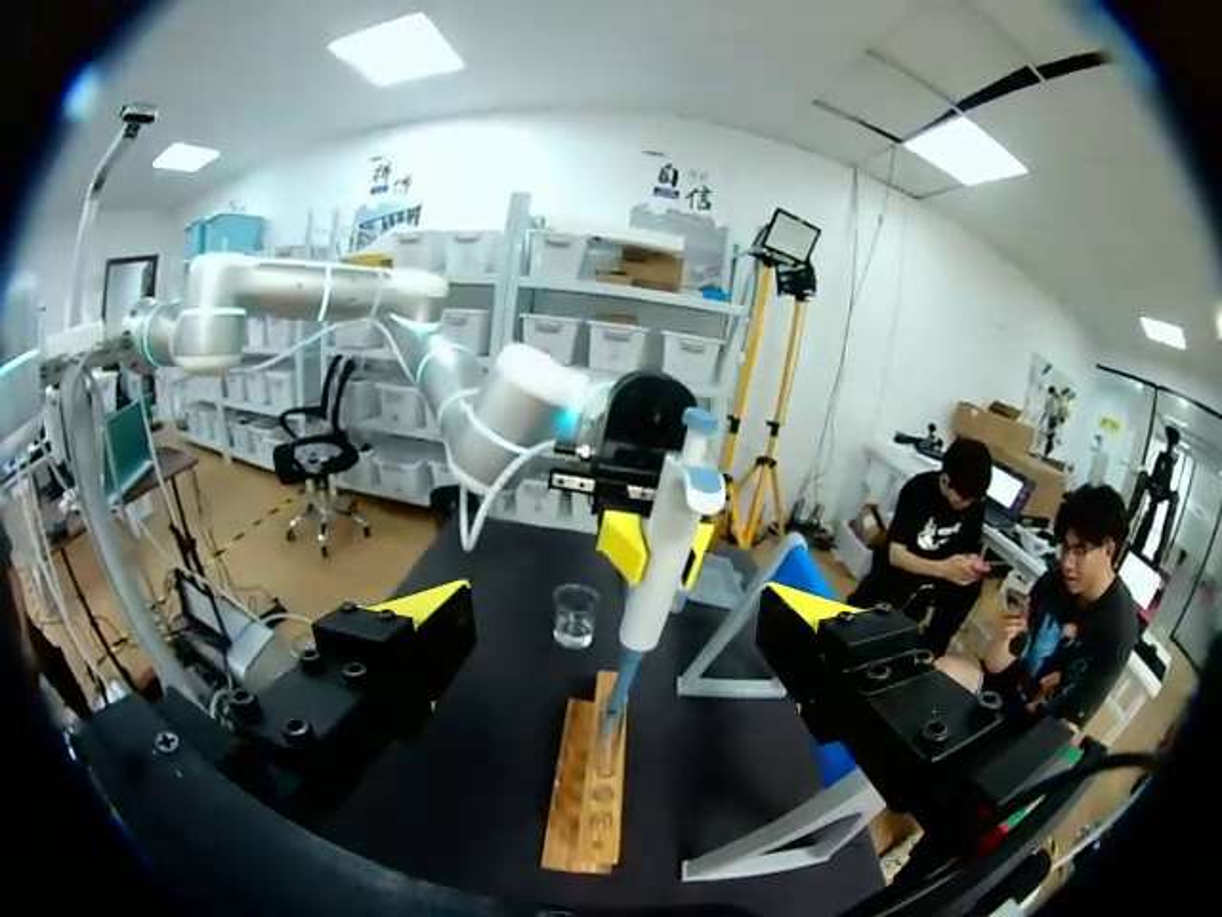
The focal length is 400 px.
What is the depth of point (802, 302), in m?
1.832
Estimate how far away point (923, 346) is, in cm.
228.9
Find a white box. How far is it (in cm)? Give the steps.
Location: (548, 333)
Endpoints: (524, 329), (576, 342)
Size in pixels = √((576 - 524)² + (342 - 329)²) = 54 px
Real size ≈ 26.0 cm
Distance = focal length · real size / size in pixels = 400 · 26.0 / 54 = 192.6 cm
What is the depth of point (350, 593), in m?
1.437
